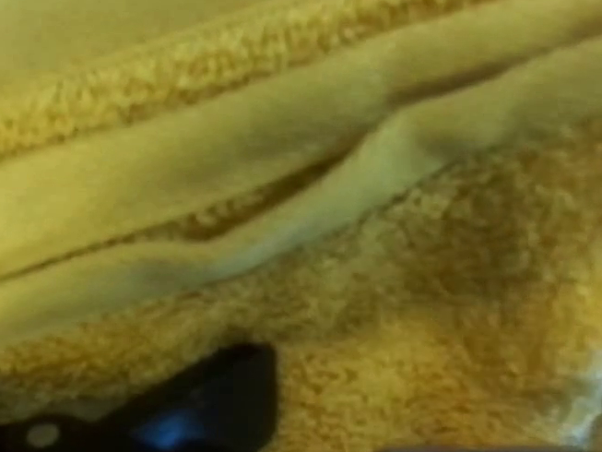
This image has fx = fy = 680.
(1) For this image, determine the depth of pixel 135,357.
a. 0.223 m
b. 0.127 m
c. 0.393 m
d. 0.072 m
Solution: b
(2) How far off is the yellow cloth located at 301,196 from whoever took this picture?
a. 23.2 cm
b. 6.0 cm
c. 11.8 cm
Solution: c
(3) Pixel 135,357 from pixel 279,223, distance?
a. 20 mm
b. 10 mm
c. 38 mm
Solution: c
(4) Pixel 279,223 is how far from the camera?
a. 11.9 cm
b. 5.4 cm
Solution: a
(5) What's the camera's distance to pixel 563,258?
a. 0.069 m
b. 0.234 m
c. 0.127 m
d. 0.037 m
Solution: c
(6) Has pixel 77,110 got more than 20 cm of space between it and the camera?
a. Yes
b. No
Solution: b
